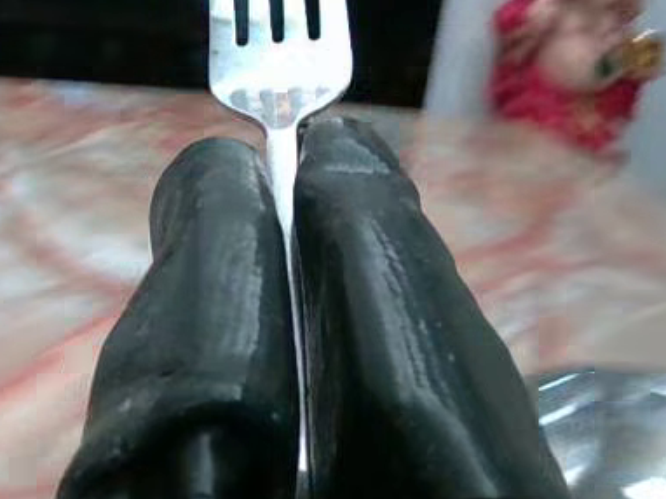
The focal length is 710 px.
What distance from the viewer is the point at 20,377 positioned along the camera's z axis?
0.314 meters

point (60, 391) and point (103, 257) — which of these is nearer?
point (60, 391)

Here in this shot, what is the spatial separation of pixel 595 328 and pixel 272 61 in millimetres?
383

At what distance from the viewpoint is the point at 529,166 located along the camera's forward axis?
0.840 metres

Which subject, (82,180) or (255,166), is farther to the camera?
(82,180)

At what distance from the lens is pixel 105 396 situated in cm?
7.1

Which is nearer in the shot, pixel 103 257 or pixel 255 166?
pixel 255 166

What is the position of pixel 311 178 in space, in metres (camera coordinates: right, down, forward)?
(-0.003, -0.008, 0.084)

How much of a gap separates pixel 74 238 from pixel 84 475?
16.03 inches

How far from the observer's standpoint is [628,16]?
1.175 meters

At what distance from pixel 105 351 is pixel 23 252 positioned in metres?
0.387

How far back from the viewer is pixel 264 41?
0.369ft

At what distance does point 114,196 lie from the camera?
51.8 centimetres

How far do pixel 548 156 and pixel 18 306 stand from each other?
0.680 m

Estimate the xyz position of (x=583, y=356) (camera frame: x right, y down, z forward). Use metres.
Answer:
(0.138, 0.060, 0.408)

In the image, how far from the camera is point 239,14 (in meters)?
0.114

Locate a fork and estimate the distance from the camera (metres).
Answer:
(279,74), 0.111 metres

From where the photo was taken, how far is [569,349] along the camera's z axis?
1.354ft
